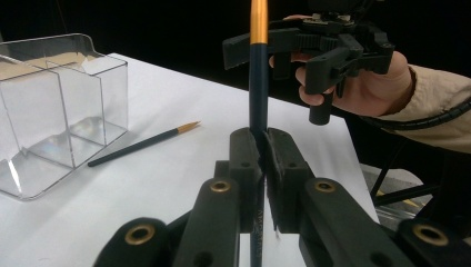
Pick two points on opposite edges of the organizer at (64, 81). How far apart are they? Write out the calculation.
Real span ≈ 13.6 cm
Edges: (63, 36), (63, 177)
Apparent span = 177 - 36 = 141 px
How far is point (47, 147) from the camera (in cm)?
18.6
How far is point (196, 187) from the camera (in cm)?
23.9
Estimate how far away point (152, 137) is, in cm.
28.2
